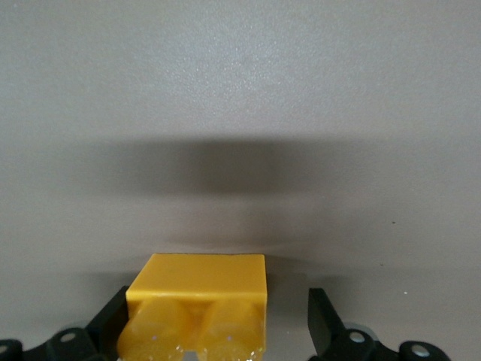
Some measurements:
The off-center distance of the yellow block from the gripper centerline is 0.8 cm left.
The yellow block has a depth from the camera of 12.9 cm.
